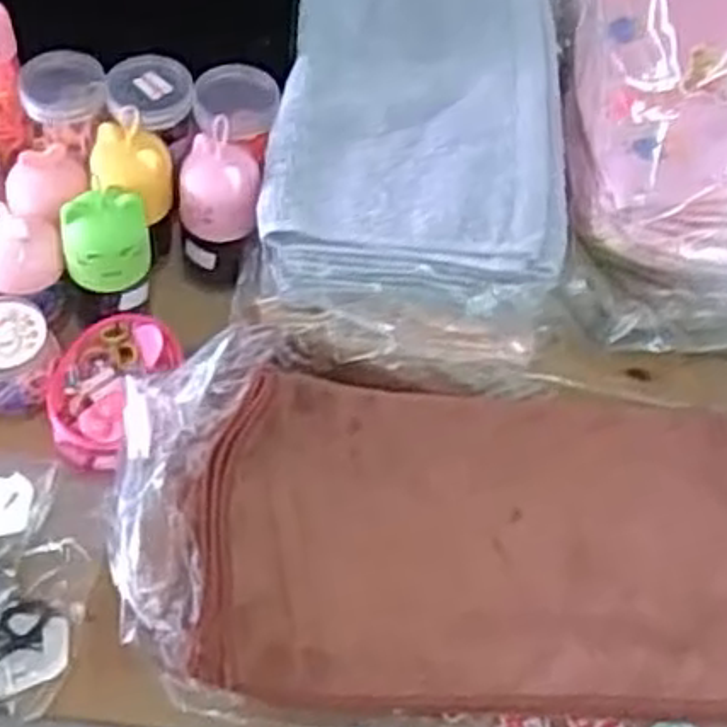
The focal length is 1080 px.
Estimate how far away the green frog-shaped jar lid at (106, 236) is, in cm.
64.9
